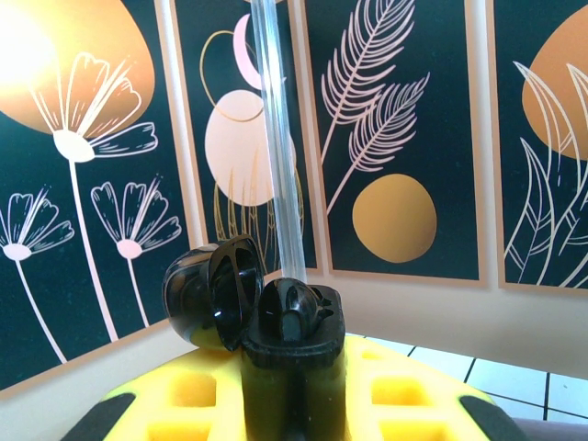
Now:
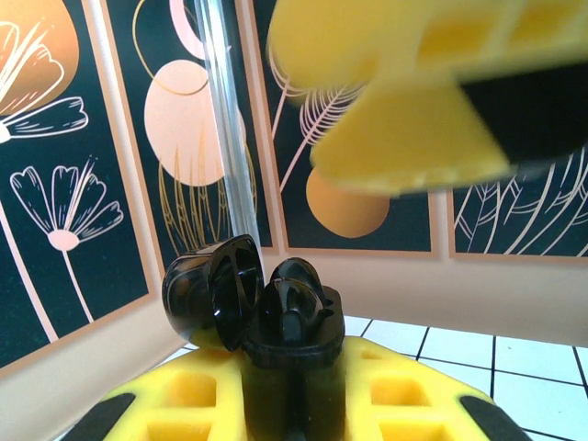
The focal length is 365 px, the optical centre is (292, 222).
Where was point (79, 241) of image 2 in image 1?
[142, 250]
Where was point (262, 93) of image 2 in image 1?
[313, 120]
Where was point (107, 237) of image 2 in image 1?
[166, 249]
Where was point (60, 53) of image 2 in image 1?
[139, 85]
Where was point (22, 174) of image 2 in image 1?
[101, 188]
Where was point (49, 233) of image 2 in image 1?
[118, 242]
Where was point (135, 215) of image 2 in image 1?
[191, 230]
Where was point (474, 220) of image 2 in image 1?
[526, 249]
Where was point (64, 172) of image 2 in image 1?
[134, 188]
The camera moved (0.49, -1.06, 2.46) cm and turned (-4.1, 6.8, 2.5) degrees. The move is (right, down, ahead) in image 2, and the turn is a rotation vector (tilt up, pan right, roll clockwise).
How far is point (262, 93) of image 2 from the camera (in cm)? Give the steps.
In image 1: (313, 120)
Lens distortion: small
Without the rotation = (313, 120) rotated by (4.1, -6.8, -2.5) degrees = (264, 91)
Disparity in x = 264 - 262 = 2 px, too small to triangulate
Estimated depth: about 76.1 cm
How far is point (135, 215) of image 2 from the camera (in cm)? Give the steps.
In image 1: (191, 230)
Lens distortion: small
Without the rotation = (191, 230) rotated by (4.1, -6.8, -2.5) degrees = (142, 209)
Disparity in x = 142 - 135 = 7 px, too small to triangulate
Estimated depth: about 62.4 cm
